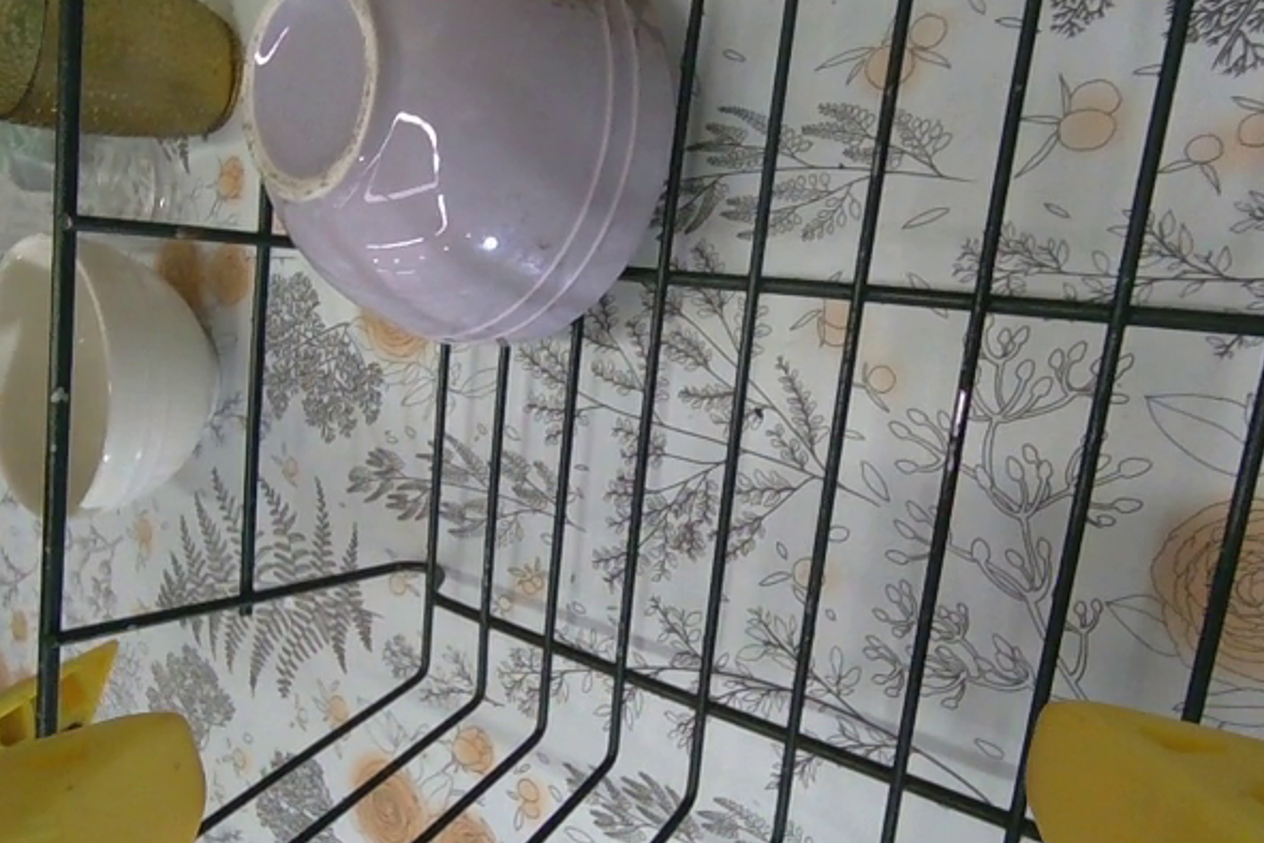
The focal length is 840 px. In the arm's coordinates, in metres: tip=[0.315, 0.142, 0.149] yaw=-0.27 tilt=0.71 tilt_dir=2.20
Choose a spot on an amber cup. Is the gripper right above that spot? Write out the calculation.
Amber cup: at (159, 56)
Going straight down, the gripper lands at: (918, 557)
Offset right in the image ≈ -0.260 m
Offset up in the image ≈ 0.174 m
Image right, in the arm's axes = (cos(yaw), sin(yaw)) = (cos(-0.27), sin(-0.27)) = (0.964, -0.267)
Image up, in the arm's axes = (-sin(yaw), cos(yaw)) = (0.267, 0.964)
Move = offset right × image right + offset up × image up = -0.260 × (0.964, -0.267) + 0.174 × (0.267, 0.964) = (-0.204, 0.237) m
Goal = tip + move = (0.315, 0.142) + (-0.204, 0.237) = (0.111, 0.379) m
Distance to move = √((-0.204)² + 0.237²) = 0.313 m
Lined up (within 0.02 m)? 0.313 ≥ 0.02, so no
